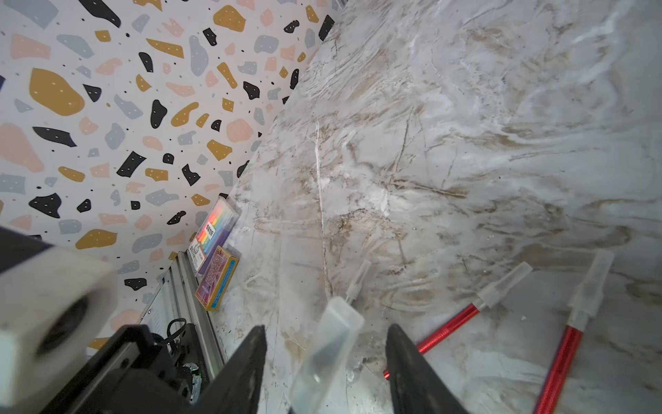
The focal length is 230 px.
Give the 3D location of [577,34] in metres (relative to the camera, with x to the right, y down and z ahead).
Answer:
(0.234, -0.148, 0.216)

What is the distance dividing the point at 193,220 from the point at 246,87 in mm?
323

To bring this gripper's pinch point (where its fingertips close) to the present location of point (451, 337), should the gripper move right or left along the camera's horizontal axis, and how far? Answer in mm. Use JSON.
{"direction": "right", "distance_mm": 100}

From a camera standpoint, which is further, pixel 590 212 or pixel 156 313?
pixel 156 313

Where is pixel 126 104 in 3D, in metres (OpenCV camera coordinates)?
(-0.372, -0.175, 0.432)

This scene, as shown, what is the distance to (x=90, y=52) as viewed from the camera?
38.5 cm

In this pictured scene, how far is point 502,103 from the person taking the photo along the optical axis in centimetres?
23.3

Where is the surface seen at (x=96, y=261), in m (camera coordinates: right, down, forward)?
(-0.085, 0.019, 0.086)

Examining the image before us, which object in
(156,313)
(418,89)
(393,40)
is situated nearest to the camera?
(418,89)

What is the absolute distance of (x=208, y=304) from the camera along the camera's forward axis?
38.1 centimetres

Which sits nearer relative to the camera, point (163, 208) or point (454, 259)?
point (454, 259)

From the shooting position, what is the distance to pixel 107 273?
0.085 m

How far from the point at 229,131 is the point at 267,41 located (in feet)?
0.693

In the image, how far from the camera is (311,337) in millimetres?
263

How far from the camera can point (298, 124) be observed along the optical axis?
1.512 ft

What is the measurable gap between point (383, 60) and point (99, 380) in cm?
44.6

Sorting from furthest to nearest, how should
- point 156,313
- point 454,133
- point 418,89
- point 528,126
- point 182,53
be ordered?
point 156,313
point 182,53
point 418,89
point 454,133
point 528,126

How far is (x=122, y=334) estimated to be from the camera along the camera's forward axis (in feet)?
0.442

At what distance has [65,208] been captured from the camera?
430 millimetres

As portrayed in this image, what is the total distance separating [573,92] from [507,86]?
5.1 cm

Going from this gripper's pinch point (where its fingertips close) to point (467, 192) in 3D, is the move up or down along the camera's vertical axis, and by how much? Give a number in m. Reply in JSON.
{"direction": "up", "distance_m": 0.062}

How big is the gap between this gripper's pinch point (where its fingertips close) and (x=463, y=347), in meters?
0.145

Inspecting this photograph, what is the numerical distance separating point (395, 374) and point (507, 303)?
5.66 inches

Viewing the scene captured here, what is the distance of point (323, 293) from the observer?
0.901 ft

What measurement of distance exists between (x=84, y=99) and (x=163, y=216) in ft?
0.778

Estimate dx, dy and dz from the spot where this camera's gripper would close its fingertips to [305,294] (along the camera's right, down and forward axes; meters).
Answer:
(-0.026, 0.053, 0.195)

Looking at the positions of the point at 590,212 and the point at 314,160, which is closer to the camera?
the point at 590,212
